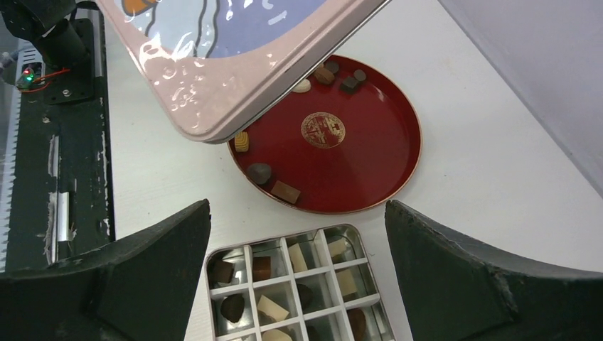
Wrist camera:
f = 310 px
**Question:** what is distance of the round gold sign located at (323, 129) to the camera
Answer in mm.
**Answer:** 492 millimetres

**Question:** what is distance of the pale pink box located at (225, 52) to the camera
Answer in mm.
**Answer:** 136 millimetres

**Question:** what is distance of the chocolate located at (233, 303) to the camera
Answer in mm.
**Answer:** 332 millimetres

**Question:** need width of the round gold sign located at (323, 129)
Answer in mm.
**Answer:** 71 millimetres

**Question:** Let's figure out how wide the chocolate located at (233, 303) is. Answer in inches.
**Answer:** 1.0 inches

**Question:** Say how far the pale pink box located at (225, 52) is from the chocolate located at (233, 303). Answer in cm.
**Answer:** 28.0 centimetres

